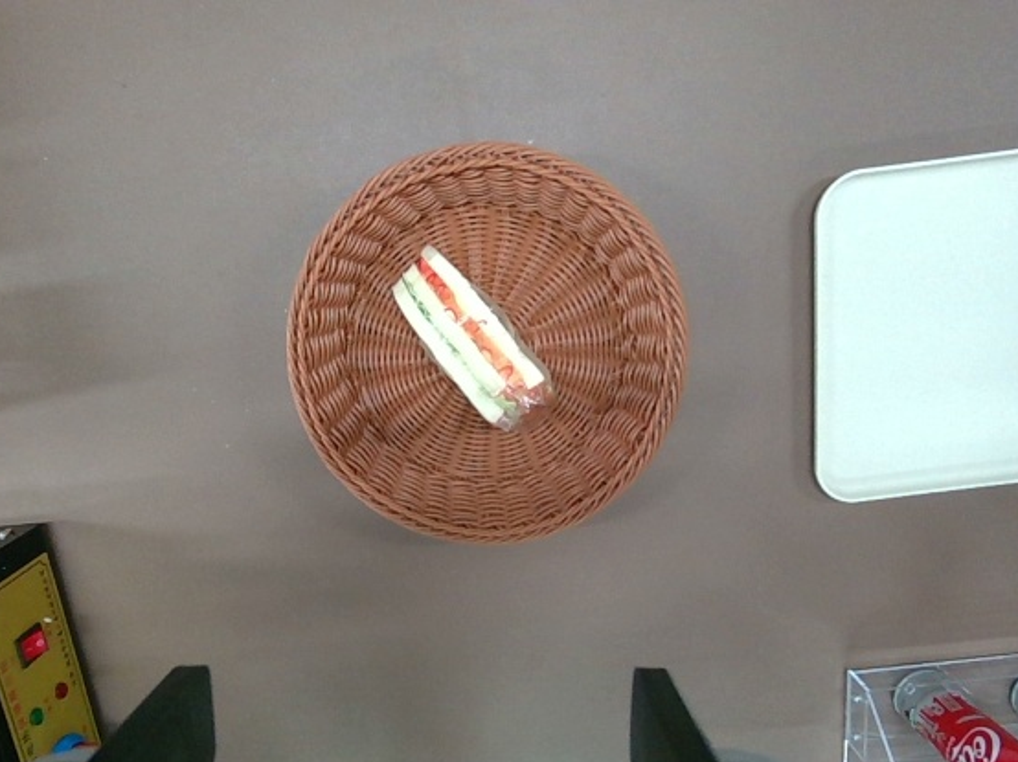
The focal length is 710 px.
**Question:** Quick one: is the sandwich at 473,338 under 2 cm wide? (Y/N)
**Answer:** N

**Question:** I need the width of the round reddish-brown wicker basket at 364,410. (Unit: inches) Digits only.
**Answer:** 11.5

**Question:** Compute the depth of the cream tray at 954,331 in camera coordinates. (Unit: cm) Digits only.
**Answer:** 56.9

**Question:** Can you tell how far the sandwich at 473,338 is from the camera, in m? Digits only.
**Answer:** 0.474

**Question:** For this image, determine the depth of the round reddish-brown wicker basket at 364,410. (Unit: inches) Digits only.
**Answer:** 22.6

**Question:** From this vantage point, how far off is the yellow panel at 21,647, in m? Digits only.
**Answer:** 0.564

